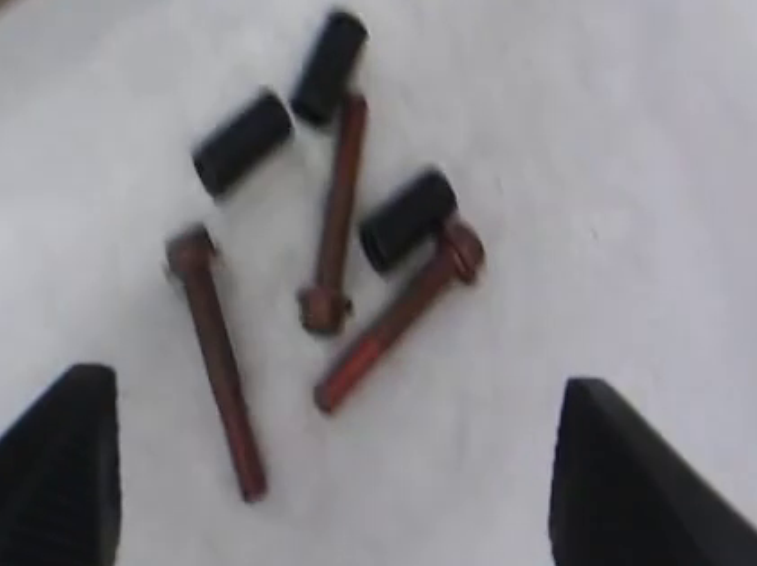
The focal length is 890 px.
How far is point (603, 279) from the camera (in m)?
0.285
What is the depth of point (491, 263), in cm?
27.9
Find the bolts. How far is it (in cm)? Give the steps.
Pixel: (216, 363)
Edge pixels: (185, 231), (245, 500)
Size in pixels = √((245 − 185)² + (500 − 231)²) = 276 px
True size ≈ 7.5 cm
Distance from the camera = focal length × true size / size in pixels = 890 × 7.5 / 276 = 24.2 cm
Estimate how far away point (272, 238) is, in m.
0.268
